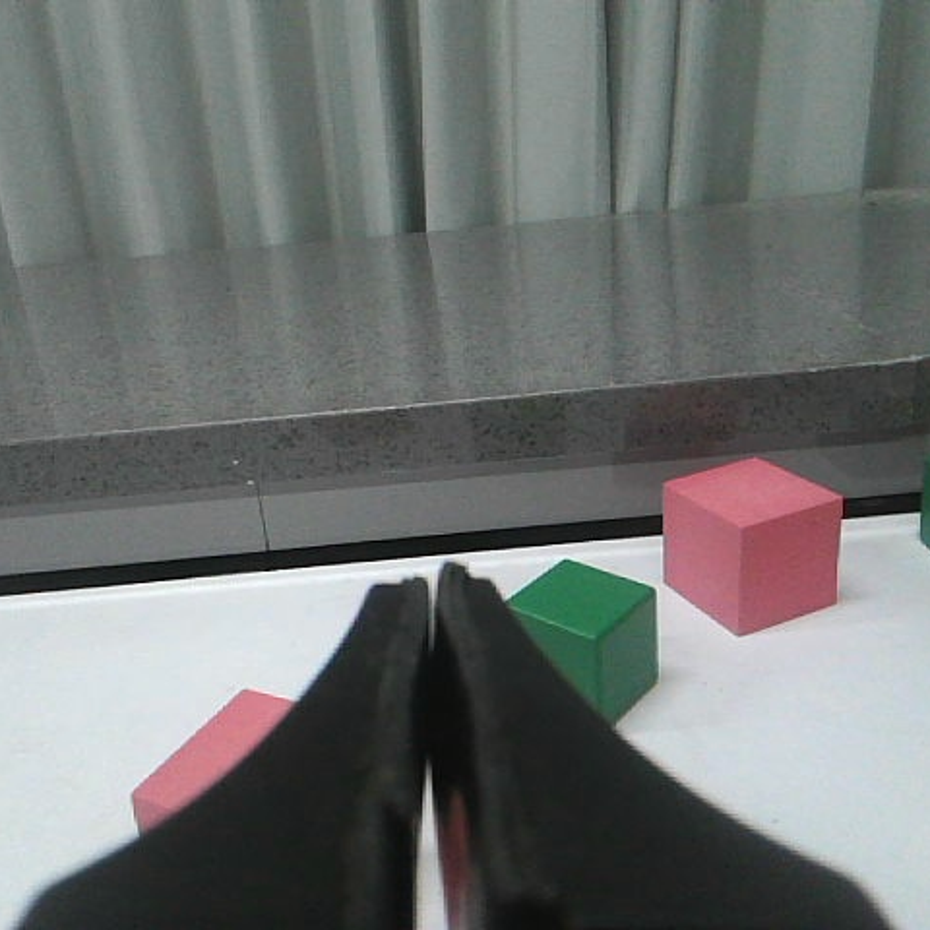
[request] In which lateral direction, left or right, does the pink cube at (752, 531) sit relative to the gripper? Format: JSON
[reply] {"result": "right"}
[request] Determine the left-right offset of the green cube at (589, 619) from the fingertips. In inches, please. Format: JSON Use signs: + is right.
[reply] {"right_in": 2.8}
[request] How far forward of the tool tip is the green cube at (589, 619), along the tool axis in inches? Format: JSON
[reply] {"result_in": 9.6}
